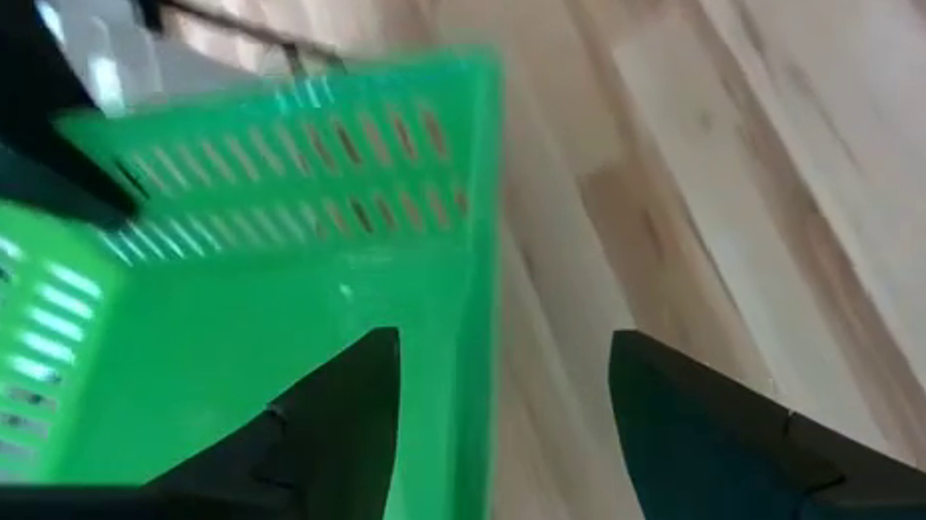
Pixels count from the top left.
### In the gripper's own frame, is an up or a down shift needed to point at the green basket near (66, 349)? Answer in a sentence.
It's down.

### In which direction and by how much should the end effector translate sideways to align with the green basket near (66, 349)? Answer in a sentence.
That's 15.1 centimetres to the left.

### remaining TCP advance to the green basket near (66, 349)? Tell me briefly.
The green basket near (66, 349): 10.7 centimetres.

